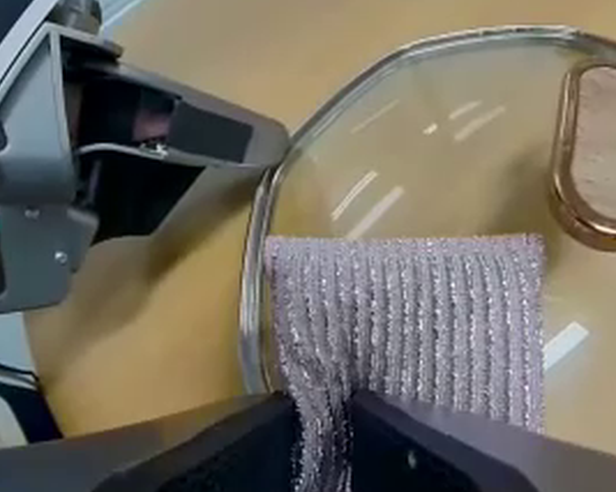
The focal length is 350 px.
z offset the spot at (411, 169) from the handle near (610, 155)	4 in.
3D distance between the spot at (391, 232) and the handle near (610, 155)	4 in.
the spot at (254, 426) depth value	3 in.
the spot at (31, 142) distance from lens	4 in.
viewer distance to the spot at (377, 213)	7 in.
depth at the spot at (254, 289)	7 in.
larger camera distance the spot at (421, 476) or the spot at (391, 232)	The spot at (391, 232).
